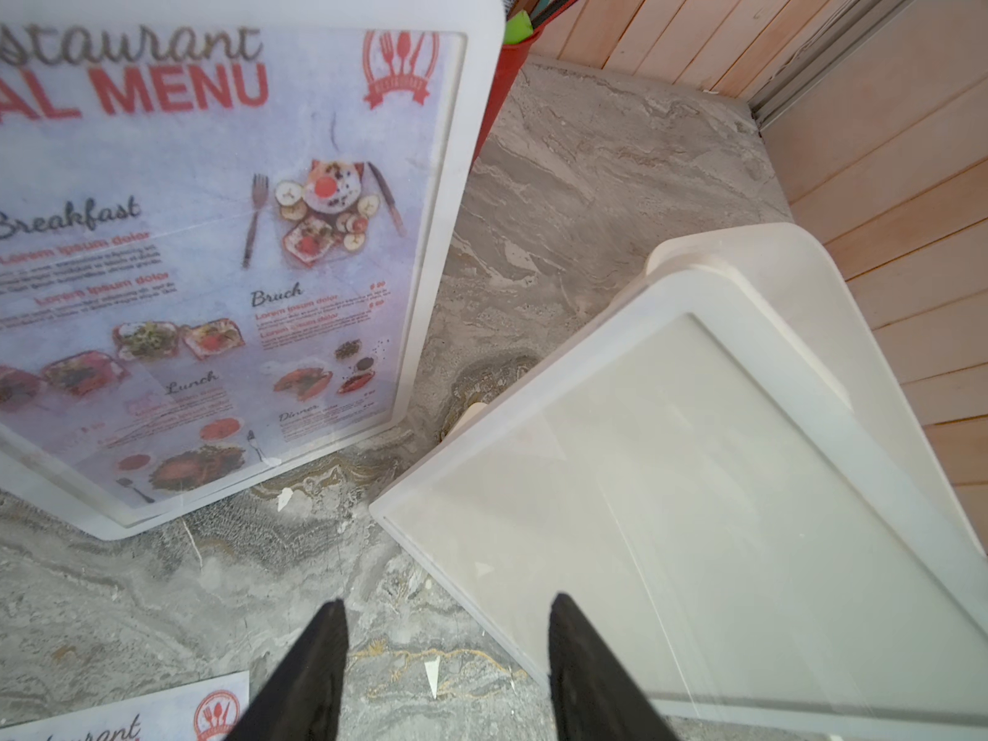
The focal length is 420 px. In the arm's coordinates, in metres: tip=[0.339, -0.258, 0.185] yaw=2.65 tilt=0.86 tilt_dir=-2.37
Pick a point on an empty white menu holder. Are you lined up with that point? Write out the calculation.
Empty white menu holder: at (731, 512)
Going straight down, the gripper lands at: (353, 567)
Offset right in the picture ≈ 0.080 m
Offset up in the picture ≈ 0.021 m
Picture right, in the arm's axes = (cos(yaw), sin(yaw)) = (cos(2.65), sin(2.65)) = (-0.882, 0.472)
Picture up, in the arm's axes = (-sin(yaw), cos(yaw)) = (-0.472, -0.882)
Move = offset right · picture right + offset up · picture up = 0.080 · (-0.882, 0.472) + 0.021 · (-0.472, -0.882) = (-0.080, 0.019) m
Goal = tip + move = (0.339, -0.258) + (-0.080, 0.019) = (0.259, -0.239) m
Distance to move = √((-0.080)² + 0.019²) = 0.082 m
Lined up (within 0.02 m)? 0.082 ≥ 0.02, so no
